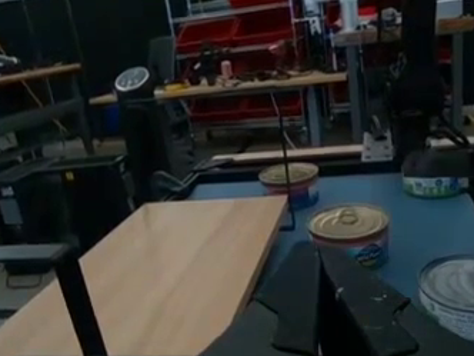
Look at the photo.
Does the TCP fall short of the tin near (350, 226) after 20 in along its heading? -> Nope.
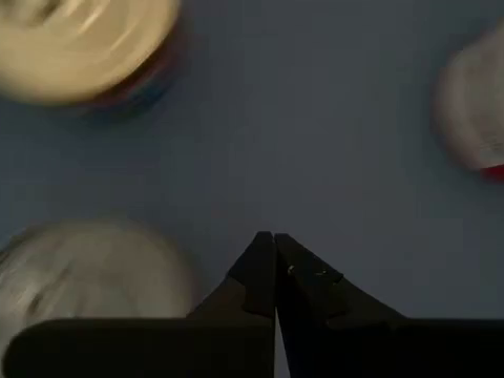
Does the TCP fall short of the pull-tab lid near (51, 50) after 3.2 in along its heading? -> Nope.
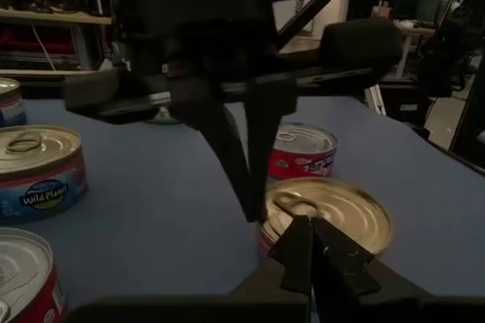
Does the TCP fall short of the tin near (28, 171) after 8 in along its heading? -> Nope.
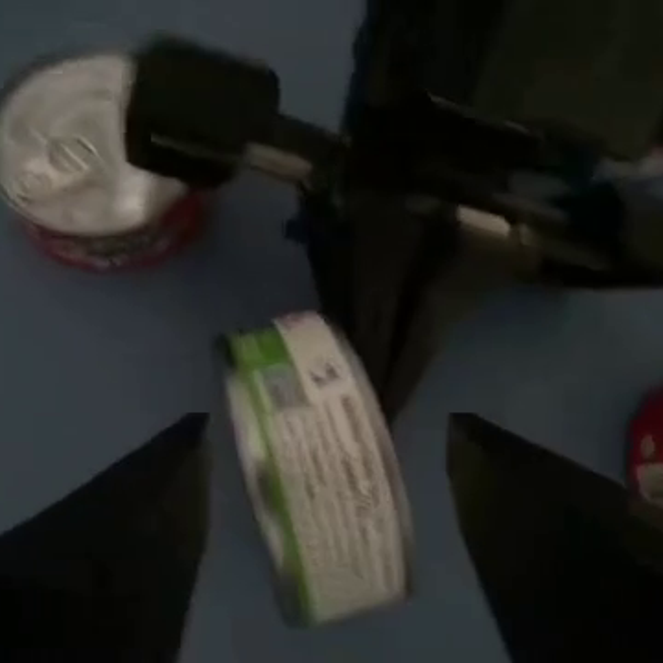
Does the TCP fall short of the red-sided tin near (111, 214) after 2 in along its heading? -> Yep.
